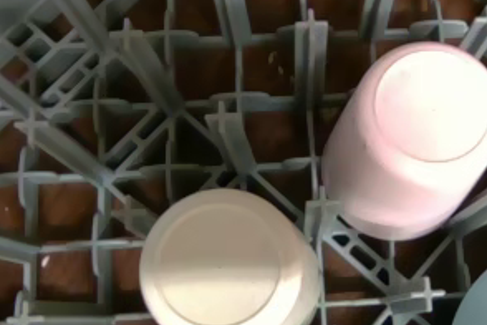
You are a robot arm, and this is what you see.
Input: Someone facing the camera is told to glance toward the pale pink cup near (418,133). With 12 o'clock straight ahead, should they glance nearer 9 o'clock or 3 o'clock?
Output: 9 o'clock
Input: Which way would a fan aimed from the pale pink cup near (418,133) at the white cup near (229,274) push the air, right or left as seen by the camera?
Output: left
